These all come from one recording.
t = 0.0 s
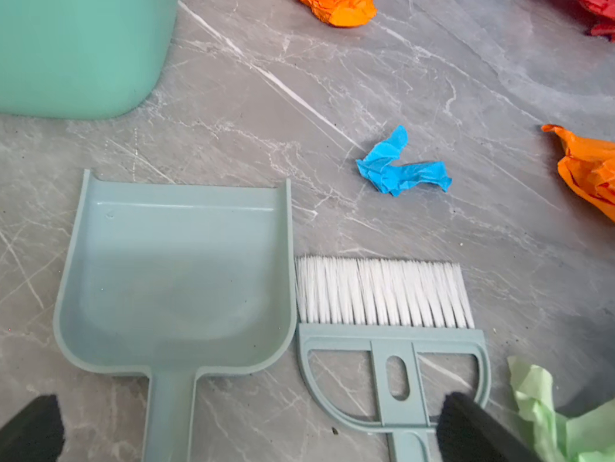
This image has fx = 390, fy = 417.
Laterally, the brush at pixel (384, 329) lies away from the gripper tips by 7.8 cm right.
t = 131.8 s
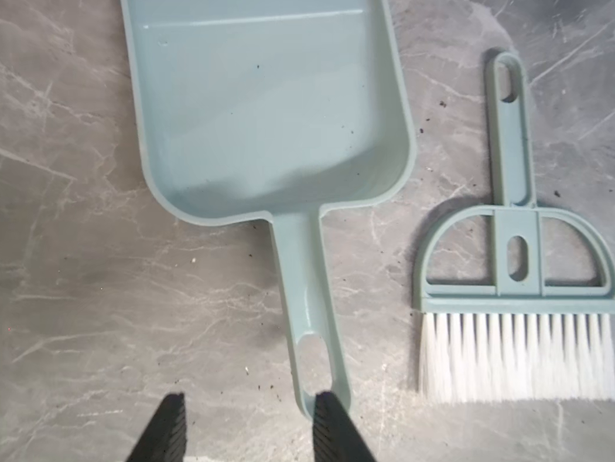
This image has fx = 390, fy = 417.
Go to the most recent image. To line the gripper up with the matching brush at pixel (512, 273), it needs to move 13.6 cm right.
